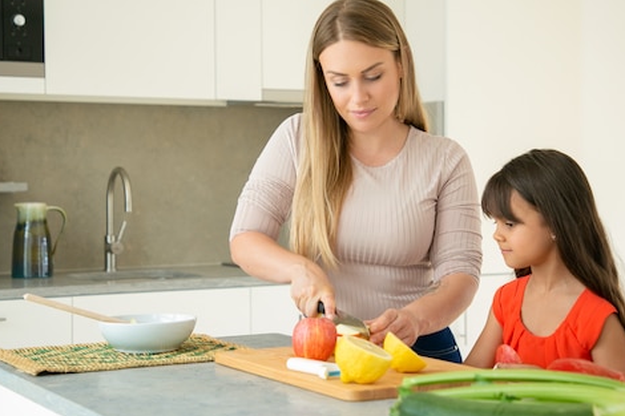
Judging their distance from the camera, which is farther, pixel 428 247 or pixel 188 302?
pixel 188 302

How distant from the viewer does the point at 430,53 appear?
4048mm

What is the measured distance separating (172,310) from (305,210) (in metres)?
1.36

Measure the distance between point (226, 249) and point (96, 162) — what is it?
61 cm

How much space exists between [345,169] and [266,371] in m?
0.63

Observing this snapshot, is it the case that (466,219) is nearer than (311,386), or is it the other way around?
(311,386)

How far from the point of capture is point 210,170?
168 inches

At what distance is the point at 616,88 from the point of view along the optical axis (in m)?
4.31

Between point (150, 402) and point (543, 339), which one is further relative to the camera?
point (543, 339)

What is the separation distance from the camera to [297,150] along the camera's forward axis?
239cm

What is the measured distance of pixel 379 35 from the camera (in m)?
2.22

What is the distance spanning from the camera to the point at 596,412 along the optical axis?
1.21 metres

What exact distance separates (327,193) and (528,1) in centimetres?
204

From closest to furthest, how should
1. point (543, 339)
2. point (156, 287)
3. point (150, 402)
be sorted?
point (150, 402) < point (543, 339) < point (156, 287)

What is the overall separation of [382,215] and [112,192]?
182cm

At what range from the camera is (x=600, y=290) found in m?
2.09

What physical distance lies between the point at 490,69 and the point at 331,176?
1.84m

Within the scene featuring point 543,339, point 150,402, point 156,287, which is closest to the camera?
point 150,402

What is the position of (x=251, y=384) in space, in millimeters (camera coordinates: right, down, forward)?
(-96, 280, 1773)

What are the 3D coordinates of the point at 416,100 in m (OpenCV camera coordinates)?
(0.22, -0.23, 2.40)

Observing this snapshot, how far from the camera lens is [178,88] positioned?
377 centimetres

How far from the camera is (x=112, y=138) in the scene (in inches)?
160

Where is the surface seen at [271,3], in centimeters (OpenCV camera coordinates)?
(-14, -72, 390)
